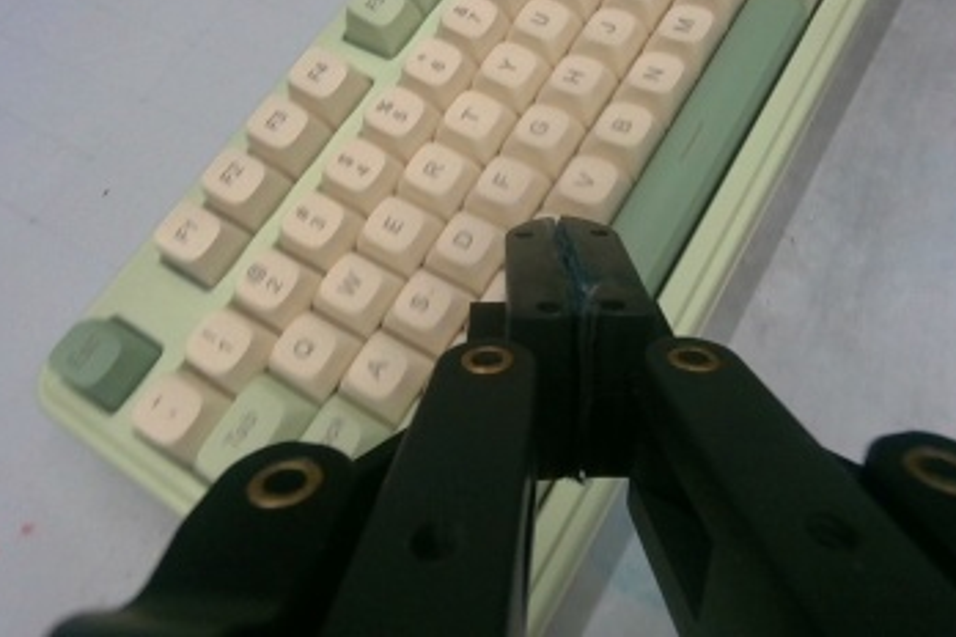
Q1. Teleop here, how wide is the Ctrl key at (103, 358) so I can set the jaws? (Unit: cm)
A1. roughly 2.0 cm

